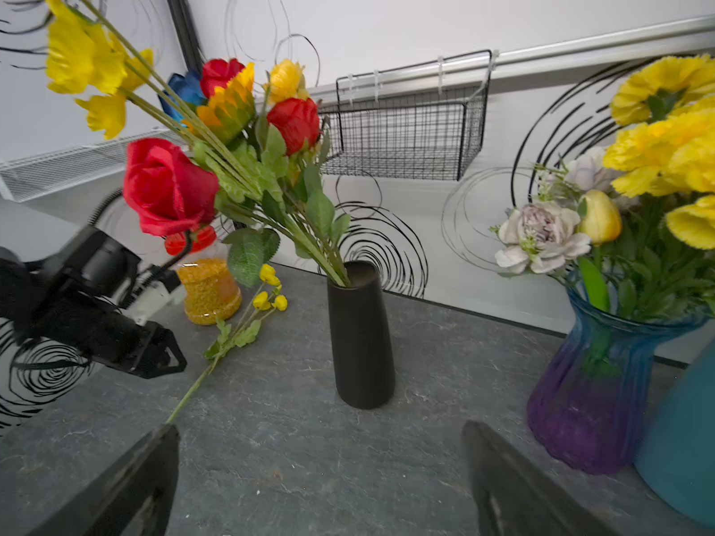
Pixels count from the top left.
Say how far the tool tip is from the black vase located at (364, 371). About 34.4 cm.
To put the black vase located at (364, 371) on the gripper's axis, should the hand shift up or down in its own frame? Down.
